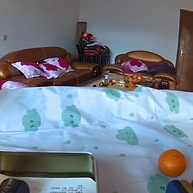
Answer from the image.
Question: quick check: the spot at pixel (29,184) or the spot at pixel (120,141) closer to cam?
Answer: The spot at pixel (29,184)

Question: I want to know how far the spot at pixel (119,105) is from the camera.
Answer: 0.44 metres

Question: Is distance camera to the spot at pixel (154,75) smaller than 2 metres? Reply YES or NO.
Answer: NO

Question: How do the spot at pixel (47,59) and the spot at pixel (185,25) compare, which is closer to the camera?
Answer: The spot at pixel (47,59)

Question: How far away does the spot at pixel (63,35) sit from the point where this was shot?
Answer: 4.15 metres

